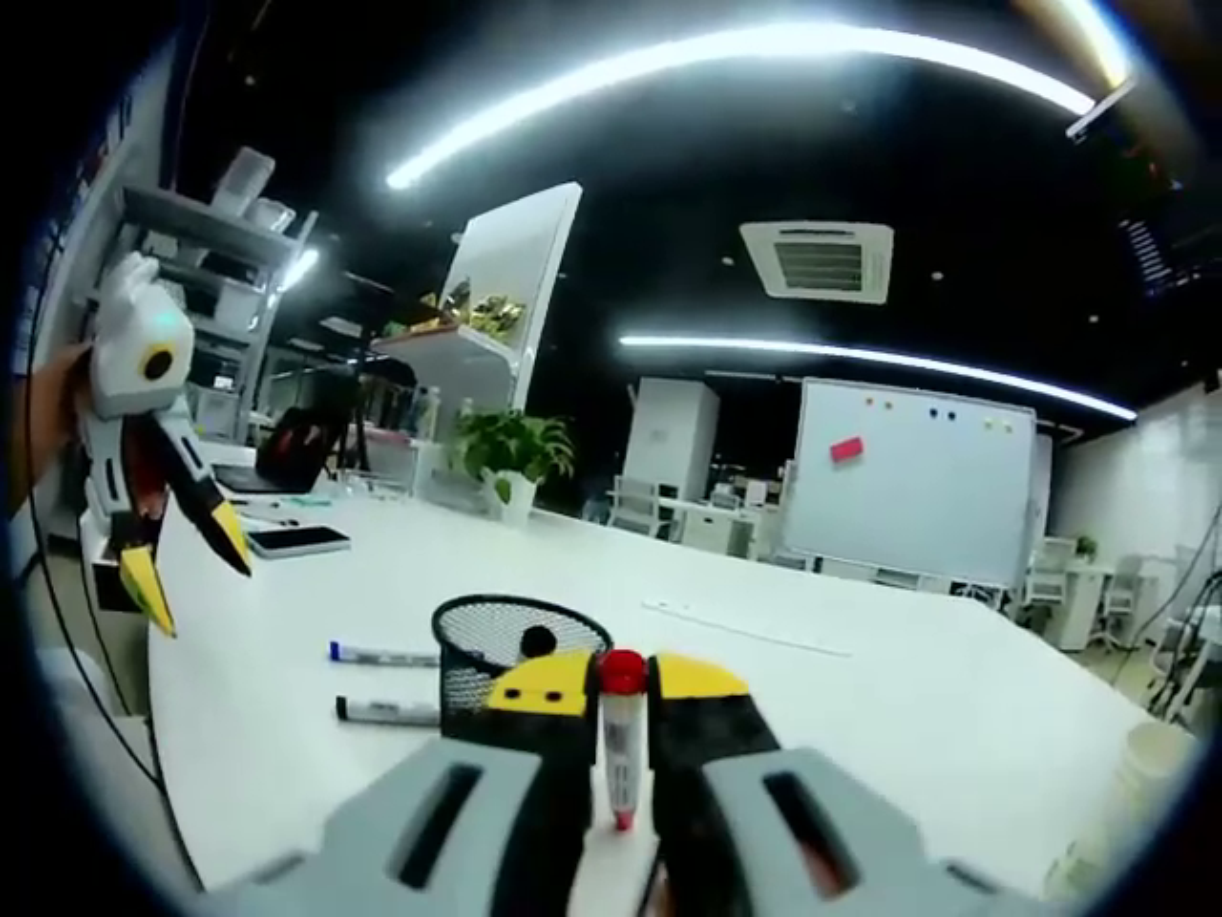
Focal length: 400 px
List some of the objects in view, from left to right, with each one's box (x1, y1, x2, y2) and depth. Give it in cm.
1. blue marker: [328, 640, 439, 669]; 21.7 cm
2. black mesh pen holder: [432, 594, 613, 737]; 19.1 cm
3. green potted plant: [454, 411, 575, 527]; 99.3 cm
4. white chair: [607, 476, 672, 539]; 370.6 cm
5. white cabinet: [682, 512, 750, 558]; 325.0 cm
6. whiteboard: [783, 380, 1035, 586]; 109.3 cm
7. red whiteboard eraser: [831, 437, 863, 464]; 118.3 cm

